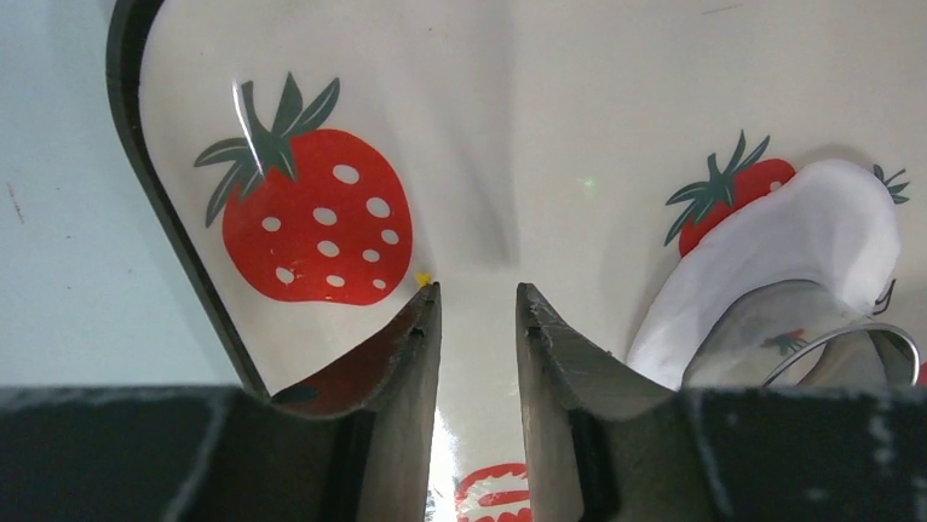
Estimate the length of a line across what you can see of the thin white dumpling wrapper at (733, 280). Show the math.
True size ≈ 9.7 cm
Edge pixels: (647, 315), (894, 216)
Apparent size = sqrt((894 - 647)^2 + (315 - 216)^2) = 266 px
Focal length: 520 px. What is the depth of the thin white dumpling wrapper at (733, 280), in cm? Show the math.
Depth = focal length * true size / apparent size = 520 * 9.7 / 266 = 19.0 cm
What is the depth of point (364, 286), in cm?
14.9
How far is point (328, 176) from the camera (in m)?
0.13
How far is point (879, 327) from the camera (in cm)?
17.4
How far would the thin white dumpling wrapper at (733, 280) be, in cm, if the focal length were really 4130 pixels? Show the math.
Depth = focal length * true size / apparent size = 4130 * 9.7 / 266 = 150.6 cm
